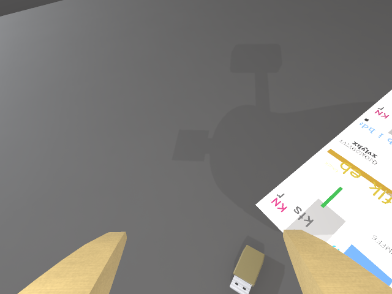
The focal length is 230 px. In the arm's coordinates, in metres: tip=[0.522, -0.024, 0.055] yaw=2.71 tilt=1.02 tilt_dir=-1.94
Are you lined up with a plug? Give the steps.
Plug: at (246, 270)
Going straight down, the gripper lands at: (215, 268)
Offset right in the image ≈ 0.025 m
Offset up in the image ≈ -0.003 m
Image right, in the arm's axes = (cos(yaw), sin(yaw)) = (cos(2.71), sin(2.71)) = (-0.908, 0.418)
Image up, in the arm's axes = (-sin(yaw), cos(yaw)) = (-0.418, -0.908)
Move = offset right × image right + offset up × image up = 0.025 × (-0.908, 0.418) + (-0.003) × (-0.418, -0.908) = (-0.021, 0.013) m
Goal = tip + move = (0.522, -0.024) + (-0.021, 0.013) = (0.501, -0.011) m
Distance to move = √((-0.021)² + 0.013²) = 0.025 m
Lined up (within 0.02 m)? 0.025 ≥ 0.02, so no
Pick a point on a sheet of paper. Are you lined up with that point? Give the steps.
Sheet of paper: at (390, 189)
Going straight down, the gripper lands at: (215, 268)
Offset right in the image ≈ 0.163 m
Offset up in the image ≈ 0.061 m
Image right, in the arm's axes = (cos(yaw), sin(yaw)) = (cos(2.71), sin(2.71)) = (-0.908, 0.418)
Image up, in the arm's axes = (-sin(yaw), cos(yaw)) = (-0.418, -0.908)
Move = offset right × image right + offset up × image up = 0.163 × (-0.908, 0.418) + 0.061 × (-0.418, -0.908) = (-0.174, 0.013) m
Goal = tip + move = (0.522, -0.024) + (-0.174, 0.013) = (0.348, -0.011) m
Distance to move = √((-0.174)² + 0.013²) = 0.174 m
Lined up (within 0.02 m)? 0.174 ≥ 0.02, so no
